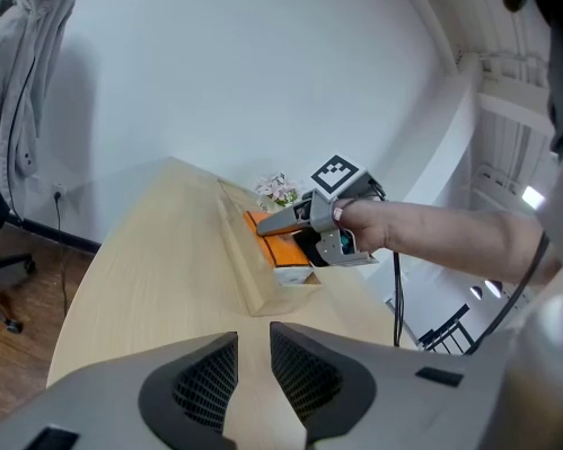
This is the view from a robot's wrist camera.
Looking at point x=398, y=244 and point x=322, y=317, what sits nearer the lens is point x=398, y=244.
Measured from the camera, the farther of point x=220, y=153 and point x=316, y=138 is point x=316, y=138.
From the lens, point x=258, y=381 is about 15.0 cm away.
